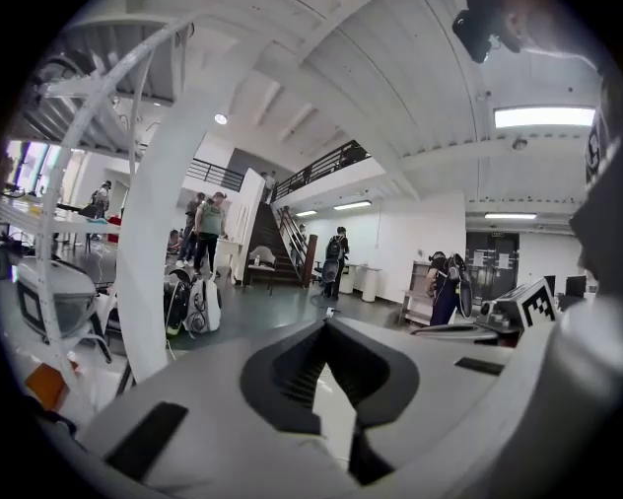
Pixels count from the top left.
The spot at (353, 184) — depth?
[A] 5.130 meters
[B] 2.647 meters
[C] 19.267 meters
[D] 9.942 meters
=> B
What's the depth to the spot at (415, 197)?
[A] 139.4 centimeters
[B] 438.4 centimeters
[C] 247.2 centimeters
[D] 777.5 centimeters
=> C
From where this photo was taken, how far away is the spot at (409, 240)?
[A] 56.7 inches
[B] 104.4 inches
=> B
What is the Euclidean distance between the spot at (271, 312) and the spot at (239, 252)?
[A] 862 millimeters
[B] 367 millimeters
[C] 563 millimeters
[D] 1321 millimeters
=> D
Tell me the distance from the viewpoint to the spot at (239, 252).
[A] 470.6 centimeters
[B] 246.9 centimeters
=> B
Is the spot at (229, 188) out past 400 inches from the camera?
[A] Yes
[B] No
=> B
